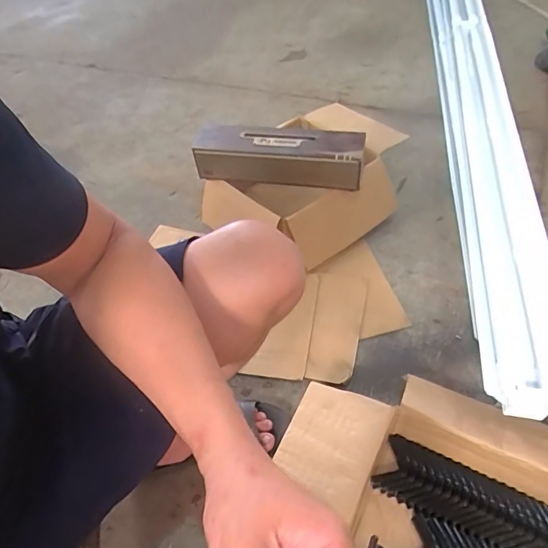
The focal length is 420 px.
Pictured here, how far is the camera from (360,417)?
0.597 m

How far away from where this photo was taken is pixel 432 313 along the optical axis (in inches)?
33.88

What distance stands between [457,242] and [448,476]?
0.534 meters

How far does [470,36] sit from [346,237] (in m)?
1.065

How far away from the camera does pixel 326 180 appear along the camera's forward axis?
37.04 inches

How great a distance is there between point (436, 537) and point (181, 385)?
49.9cm

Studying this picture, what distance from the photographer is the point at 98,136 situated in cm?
173.6

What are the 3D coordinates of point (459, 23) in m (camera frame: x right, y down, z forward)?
(0.671, -0.906, 1.509)

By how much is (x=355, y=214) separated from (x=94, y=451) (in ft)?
2.434

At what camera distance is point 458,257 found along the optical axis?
0.935m

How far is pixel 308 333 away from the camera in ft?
2.775

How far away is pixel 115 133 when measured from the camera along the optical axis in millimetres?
1704

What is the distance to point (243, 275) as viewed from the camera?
16.62 inches

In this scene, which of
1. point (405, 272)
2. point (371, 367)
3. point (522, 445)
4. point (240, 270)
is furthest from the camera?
point (405, 272)

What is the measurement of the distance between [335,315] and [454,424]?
12.98 inches

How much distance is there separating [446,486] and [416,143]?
994 millimetres

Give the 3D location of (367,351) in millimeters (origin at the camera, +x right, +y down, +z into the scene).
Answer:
(182, 151, 817)

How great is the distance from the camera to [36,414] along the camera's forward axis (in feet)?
1.400

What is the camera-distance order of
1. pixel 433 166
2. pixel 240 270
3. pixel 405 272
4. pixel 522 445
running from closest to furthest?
pixel 240 270
pixel 522 445
pixel 405 272
pixel 433 166

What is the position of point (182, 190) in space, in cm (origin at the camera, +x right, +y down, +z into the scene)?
(-28.5, -25.9, 129.7)

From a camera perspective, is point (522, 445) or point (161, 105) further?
point (161, 105)

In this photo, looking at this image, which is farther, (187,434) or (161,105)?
(161,105)

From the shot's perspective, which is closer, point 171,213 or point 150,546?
point 150,546
